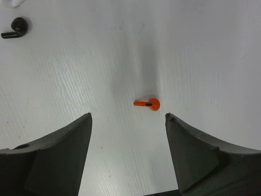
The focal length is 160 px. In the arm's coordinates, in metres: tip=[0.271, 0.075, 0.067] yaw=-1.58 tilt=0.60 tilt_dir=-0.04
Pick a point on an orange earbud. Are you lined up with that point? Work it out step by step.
Orange earbud: pixel (147, 104)
Going straight down, the gripper lands at: (127, 98)
Gap right in the picture ≈ 0.025 m
Gap up in the picture ≈ -0.005 m
Picture right, in the arm's axes = (cos(yaw), sin(yaw)) = (cos(-1.58), sin(-1.58)) = (-0.009, -1.000)
Picture up, in the arm's axes = (-sin(yaw), cos(yaw)) = (1.000, -0.009)
Move = gap right · picture right + gap up · picture up = 0.025 · (-0.009, -1.000) + (-0.005) · (1.000, -0.009) = (-0.005, -0.025) m
Goal = tip + move = (0.271, 0.075) + (-0.005, -0.025) = (0.266, 0.050) m
Distance to move = √((-0.005)² + (-0.025)²) = 0.025 m
Lined up (within 0.02 m)? 0.025 ≥ 0.02, so no
